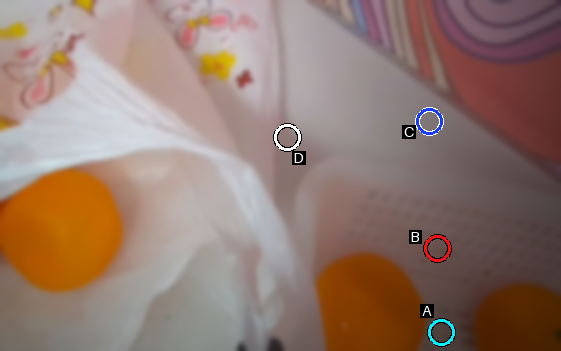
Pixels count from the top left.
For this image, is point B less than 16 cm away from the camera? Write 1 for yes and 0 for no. 0
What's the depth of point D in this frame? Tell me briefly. 40.1 cm.
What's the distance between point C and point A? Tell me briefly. About 20.5 cm.
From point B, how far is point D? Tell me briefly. Just about 16.0 cm.
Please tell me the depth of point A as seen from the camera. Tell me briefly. The depth is 34.4 cm.
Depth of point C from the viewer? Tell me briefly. 45.2 cm or so.
